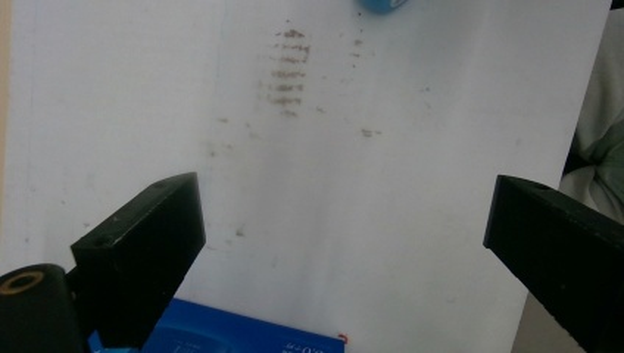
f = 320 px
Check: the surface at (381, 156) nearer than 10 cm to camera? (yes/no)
No.
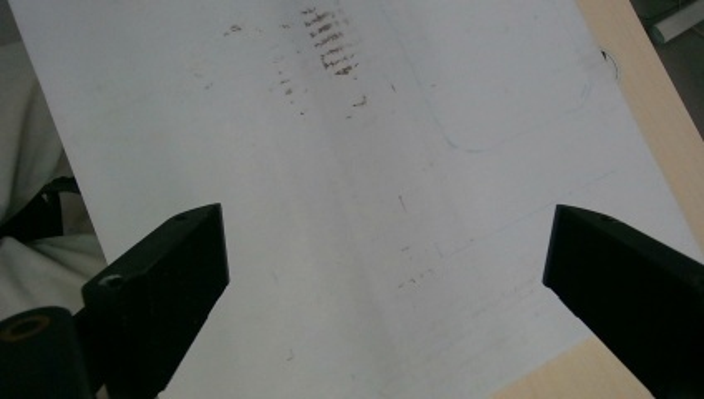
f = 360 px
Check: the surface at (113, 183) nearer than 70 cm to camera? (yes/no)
Yes.
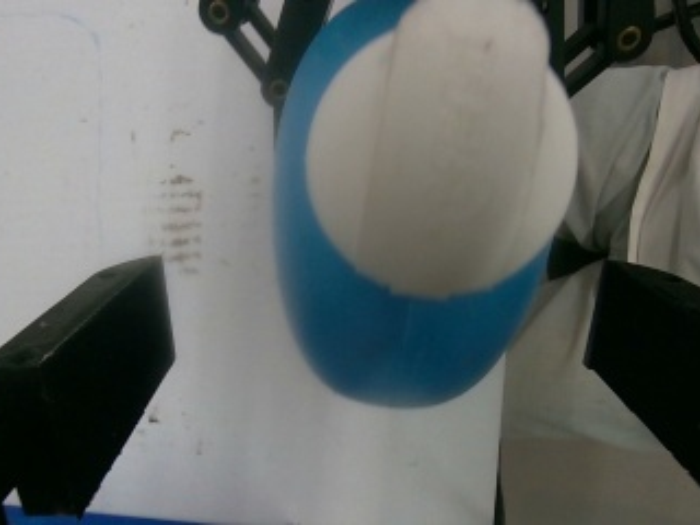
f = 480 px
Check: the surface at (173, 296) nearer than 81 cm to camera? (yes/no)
Yes.
